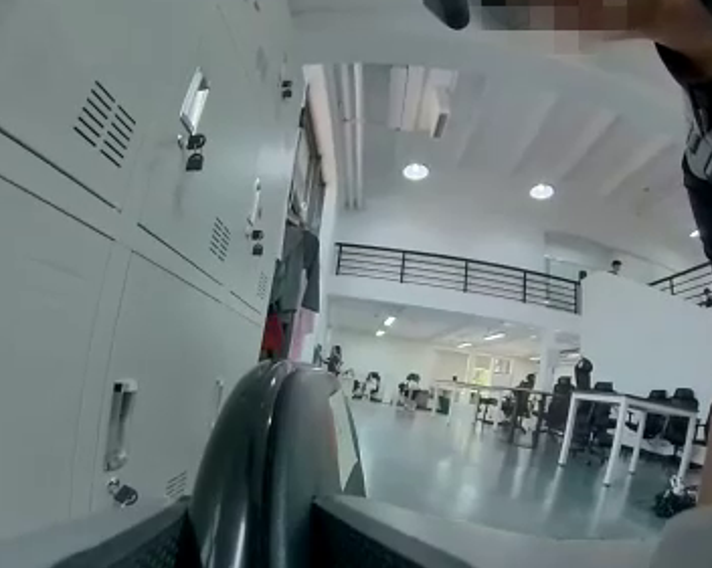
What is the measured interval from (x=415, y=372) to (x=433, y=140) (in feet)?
15.33

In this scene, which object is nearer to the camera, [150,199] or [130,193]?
[130,193]

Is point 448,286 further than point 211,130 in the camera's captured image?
Yes

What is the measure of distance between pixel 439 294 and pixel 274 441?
7.39 metres

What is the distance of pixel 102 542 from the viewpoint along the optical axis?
0.135 ft

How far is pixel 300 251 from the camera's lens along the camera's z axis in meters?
1.75

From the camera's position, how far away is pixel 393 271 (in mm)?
7382

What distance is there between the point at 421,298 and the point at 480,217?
2276mm

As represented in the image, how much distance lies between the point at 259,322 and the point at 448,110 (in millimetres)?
5759

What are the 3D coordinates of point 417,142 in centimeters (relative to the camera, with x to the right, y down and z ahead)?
(131.4, -282.0, 633.1)

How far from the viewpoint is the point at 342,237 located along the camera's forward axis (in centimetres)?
751.7

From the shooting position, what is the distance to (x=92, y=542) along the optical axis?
0.04 meters

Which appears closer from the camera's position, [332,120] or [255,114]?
[255,114]

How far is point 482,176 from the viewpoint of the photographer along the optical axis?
282.92 inches

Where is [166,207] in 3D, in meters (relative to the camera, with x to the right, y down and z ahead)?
(-0.219, -0.104, 0.324)

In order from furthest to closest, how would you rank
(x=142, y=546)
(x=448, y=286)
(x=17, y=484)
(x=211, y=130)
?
1. (x=448, y=286)
2. (x=211, y=130)
3. (x=17, y=484)
4. (x=142, y=546)

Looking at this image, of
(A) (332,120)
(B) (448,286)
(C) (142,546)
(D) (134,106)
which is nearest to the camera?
(C) (142,546)

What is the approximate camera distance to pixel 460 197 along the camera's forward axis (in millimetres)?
7300

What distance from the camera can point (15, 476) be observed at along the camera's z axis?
4.05 inches

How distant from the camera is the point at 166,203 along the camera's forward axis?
0.32m

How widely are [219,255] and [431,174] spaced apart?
7.62 meters

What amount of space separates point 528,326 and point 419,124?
4.70 metres

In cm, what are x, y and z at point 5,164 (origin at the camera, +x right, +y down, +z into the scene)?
(-21.6, -9.9, 11.6)
